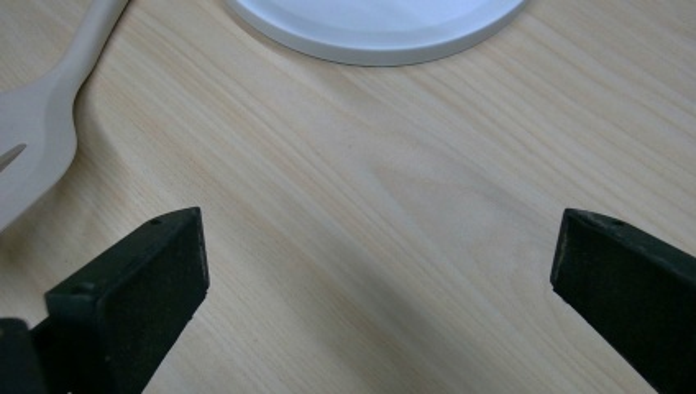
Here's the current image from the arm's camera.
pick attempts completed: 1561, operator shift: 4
In this picture, how far from the camera is the spot at pixel (590, 125)? Report lengths in millimeters.
Answer:
Roughly 177mm.
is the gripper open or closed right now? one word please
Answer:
open
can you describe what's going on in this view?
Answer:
a light wood-grain surface fills most of the view, with a pale slotted utensil at the left and part of a round white item at the top. two dark gripper fingers reach in from the lower corners with nothing between them.
Looking at this photo, what's the depth of the slotted turner @ (38, 140)? Report lengths in millimeters.
Answer:
I'd estimate 151mm.
Find the distance between the slotted turner @ (38, 140) and the spot at pixel (650, 105). Report lengths in millimeters.
Answer:
About 289mm.
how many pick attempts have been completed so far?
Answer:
1561 pick attempts have been completed.
What's the depth to the spot at pixel (691, 163)? Report lengths in millimeters.
Answer:
The spot at pixel (691, 163) sits about 172mm away.
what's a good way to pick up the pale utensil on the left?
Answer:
grip it by the handle
